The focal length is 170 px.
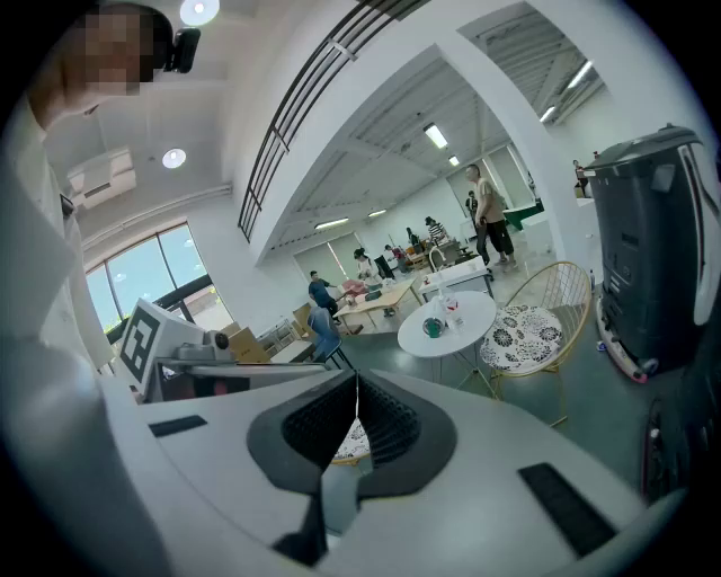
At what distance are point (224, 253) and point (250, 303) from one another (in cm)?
156.0

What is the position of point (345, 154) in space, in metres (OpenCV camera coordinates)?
(-0.226, -2.026, 2.283)

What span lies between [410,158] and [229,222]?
507.8 cm

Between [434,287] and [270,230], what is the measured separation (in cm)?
298.6

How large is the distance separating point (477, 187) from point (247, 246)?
18.217ft

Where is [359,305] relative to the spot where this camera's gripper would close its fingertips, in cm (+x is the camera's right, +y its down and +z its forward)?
(1.0, 28.8, 256.0)

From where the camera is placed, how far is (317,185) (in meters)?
2.79

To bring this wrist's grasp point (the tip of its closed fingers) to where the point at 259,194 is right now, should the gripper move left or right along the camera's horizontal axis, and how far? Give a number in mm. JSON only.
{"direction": "left", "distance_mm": 2043}

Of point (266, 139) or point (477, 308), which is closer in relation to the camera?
point (477, 308)

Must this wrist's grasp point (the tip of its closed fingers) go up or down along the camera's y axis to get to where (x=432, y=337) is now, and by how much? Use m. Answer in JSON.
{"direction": "down", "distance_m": 0.179}

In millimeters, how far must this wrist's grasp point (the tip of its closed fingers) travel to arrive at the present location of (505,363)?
770

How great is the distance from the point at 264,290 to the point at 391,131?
15.085ft

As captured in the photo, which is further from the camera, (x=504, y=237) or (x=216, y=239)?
(x=216, y=239)

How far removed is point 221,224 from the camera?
385.2cm

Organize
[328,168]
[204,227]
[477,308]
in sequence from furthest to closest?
[204,227], [328,168], [477,308]

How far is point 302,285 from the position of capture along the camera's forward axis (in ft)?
16.53

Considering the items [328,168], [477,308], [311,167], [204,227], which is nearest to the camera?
[477,308]

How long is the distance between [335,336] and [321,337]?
0.30 metres

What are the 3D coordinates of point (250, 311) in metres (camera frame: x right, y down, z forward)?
(-2.846, 0.712, 3.975)

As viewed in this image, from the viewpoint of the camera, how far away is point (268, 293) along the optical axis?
4375 mm

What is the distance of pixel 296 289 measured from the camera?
4919mm

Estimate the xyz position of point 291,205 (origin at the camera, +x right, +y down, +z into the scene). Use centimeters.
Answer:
(-109.1, -125.5, 246.5)

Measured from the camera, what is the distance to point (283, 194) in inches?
90.91

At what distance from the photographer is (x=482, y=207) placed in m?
2.30

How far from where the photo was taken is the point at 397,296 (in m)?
2.23

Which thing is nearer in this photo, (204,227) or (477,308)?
(477,308)

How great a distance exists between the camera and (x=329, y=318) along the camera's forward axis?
1772 millimetres
